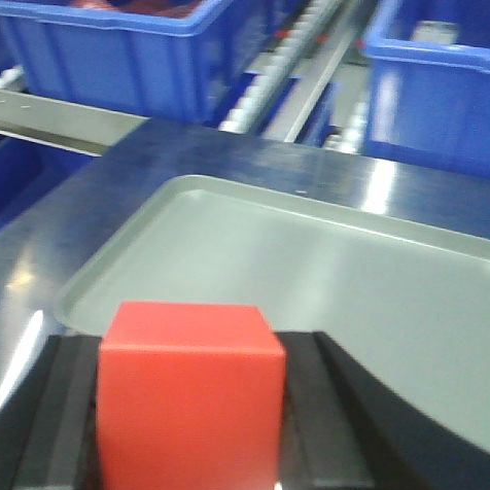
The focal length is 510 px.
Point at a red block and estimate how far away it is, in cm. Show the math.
Position in the image: (187, 395)
Edge pixels: (96, 397), (284, 397)
Span in pixels = 284 - 96 = 188 px
Physical span: about 3.0 cm
Distance = focal length * physical span / span in pixels = 510 * 3.0 / 188 = 8.1 cm
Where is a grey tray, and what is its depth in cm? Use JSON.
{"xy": [350, 268], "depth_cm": 45.4}
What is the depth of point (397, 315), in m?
0.398
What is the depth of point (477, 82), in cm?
50.8
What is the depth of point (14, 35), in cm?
75.0
